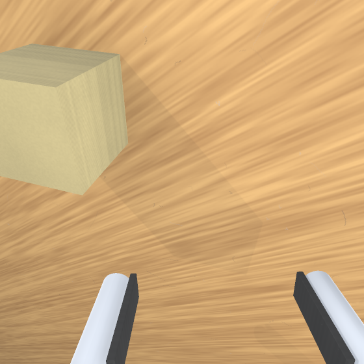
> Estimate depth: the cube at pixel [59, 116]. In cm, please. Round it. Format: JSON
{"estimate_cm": 7}
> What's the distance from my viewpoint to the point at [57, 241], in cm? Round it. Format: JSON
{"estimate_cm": 18}
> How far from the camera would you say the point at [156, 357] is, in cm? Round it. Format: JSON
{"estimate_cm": 25}
